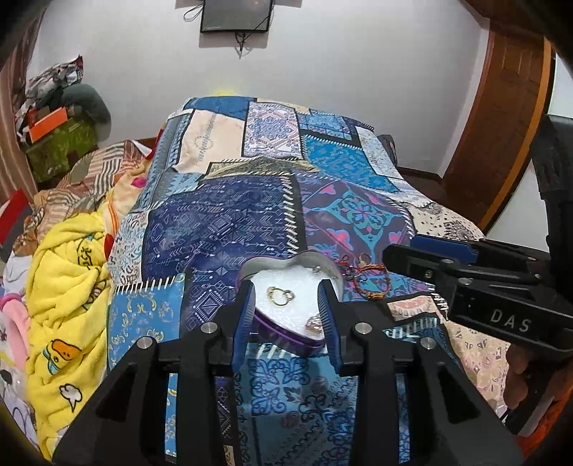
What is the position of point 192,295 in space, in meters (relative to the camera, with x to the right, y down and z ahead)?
(-0.095, 0.063, 0.198)

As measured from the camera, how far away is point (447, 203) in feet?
5.474

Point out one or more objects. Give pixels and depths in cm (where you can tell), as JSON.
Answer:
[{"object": "heart-shaped tin", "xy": [251, 272], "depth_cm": 20.1}, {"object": "yellow blanket", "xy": [68, 269]}]

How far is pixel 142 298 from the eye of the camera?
0.713 ft

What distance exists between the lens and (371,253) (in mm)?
283

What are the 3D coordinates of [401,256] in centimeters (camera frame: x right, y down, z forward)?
(7.6, 1.7, 13.2)

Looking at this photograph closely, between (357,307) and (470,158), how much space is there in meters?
2.128

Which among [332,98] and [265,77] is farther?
[332,98]

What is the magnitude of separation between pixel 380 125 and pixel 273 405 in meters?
1.810

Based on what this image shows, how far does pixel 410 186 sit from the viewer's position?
60.0 cm

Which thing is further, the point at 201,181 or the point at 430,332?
the point at 201,181

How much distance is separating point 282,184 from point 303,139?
1.227 feet

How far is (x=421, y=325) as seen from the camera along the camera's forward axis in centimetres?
20.3

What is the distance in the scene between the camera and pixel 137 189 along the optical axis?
15.97 inches

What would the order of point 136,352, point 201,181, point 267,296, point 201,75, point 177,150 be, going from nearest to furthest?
point 136,352, point 267,296, point 201,181, point 177,150, point 201,75

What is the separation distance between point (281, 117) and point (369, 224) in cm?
53.6

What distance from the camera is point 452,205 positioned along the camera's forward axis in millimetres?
1683

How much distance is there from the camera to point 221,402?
0.135 metres
